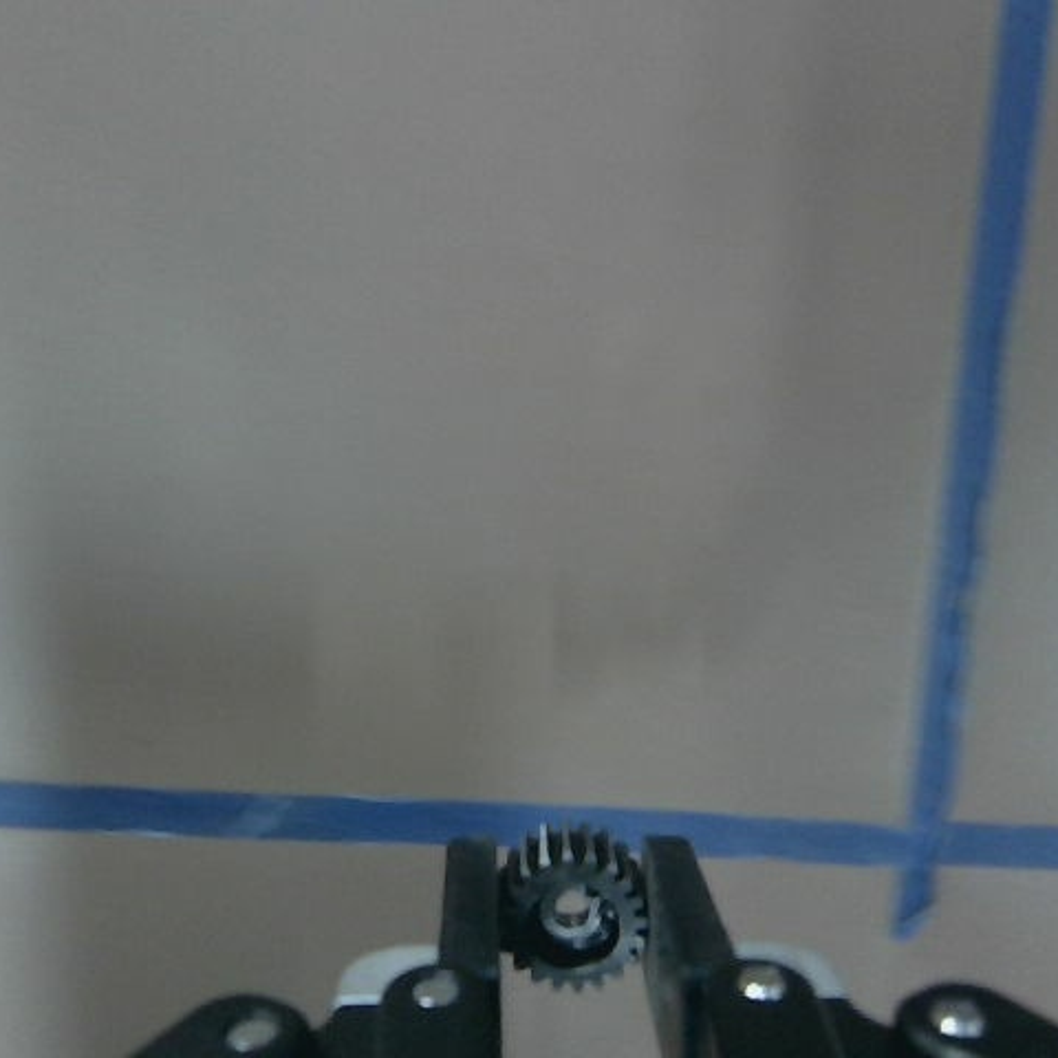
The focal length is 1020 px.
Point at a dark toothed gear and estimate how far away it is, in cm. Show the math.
Pixel: (574, 891)
Edge pixels: (575, 829), (575, 986)
Apparent size = 986 - 829 = 157 px
Actual size ≈ 2.2 cm
Distance = focal length × actual size / apparent size = 1020 × 2.2 / 157 = 14.3 cm
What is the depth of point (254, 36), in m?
0.19
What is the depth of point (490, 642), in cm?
21.0
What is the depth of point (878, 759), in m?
0.22
